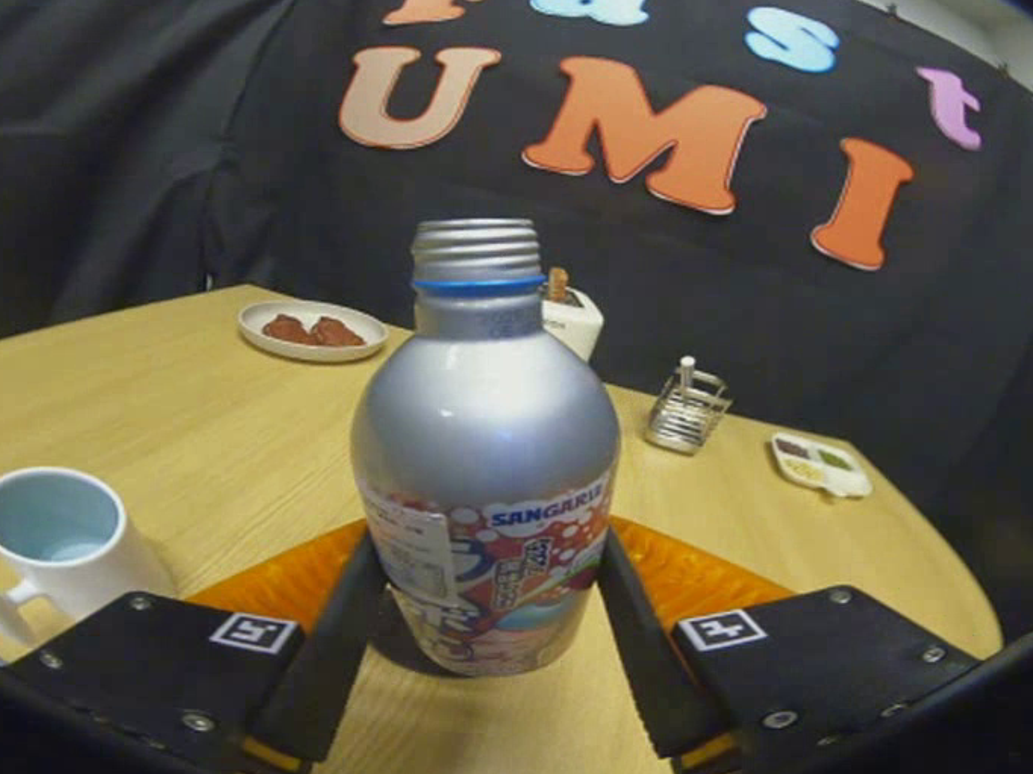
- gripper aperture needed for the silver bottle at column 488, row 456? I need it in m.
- 0.063 metres
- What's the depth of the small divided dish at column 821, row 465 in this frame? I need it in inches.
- 23.3 inches
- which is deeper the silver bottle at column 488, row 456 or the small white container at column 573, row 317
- the small white container
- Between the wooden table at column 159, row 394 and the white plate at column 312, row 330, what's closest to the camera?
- the wooden table
